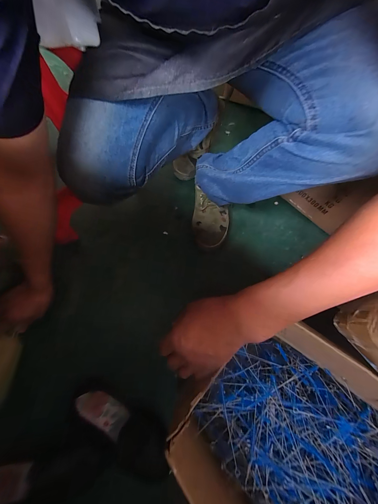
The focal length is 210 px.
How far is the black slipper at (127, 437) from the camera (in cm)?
43.3
